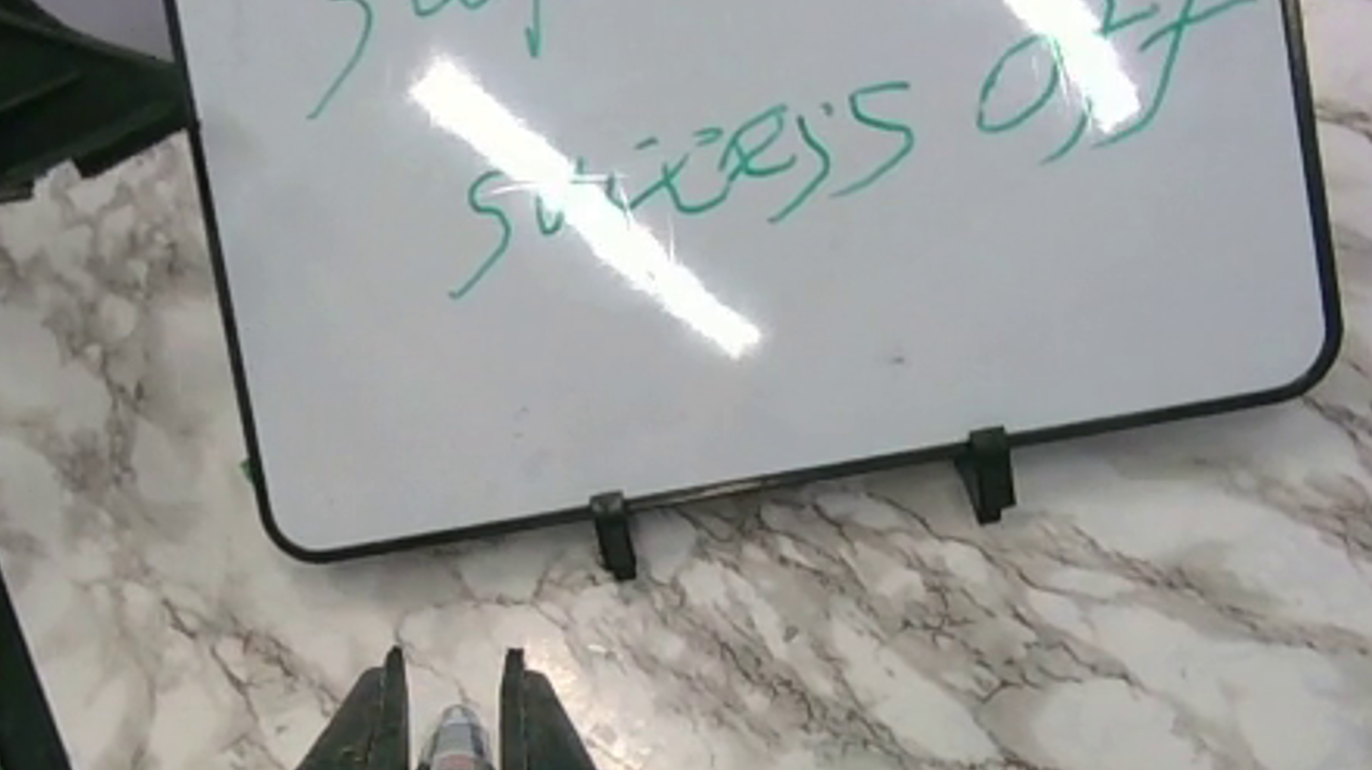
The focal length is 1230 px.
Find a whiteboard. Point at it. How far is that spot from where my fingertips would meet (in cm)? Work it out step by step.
Where the fingertips would meet: pixel (463, 699), depth ≈ 14.9 cm
Whiteboard: pixel (675, 141), depth ≈ 47.9 cm
Ahead = object depth − fingertip depth = 47.9 − 14.9 = 33.0 cm
Right of the fingertips ≈ 6.9 cm
Down from the fingertips ≈ -17.4 cm
Distance = √(ahead² + right² + down²) = √(33.0² + 6.9² + (-17.4)²) = 37.9 cm
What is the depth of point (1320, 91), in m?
0.56
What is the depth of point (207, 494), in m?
0.59
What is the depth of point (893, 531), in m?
0.49
